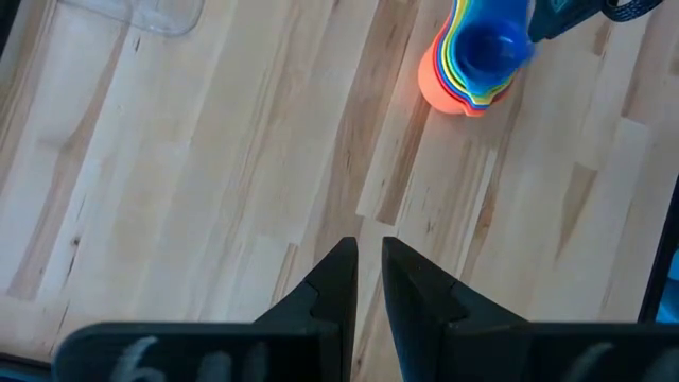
**distance from camera to point (317, 163)? A rough figure will do.**
356 mm

**distance from camera to point (566, 118)? A rough figure will do.**
391 mm

**distance from camera to point (550, 153)? A rough figure will do.**
389 mm

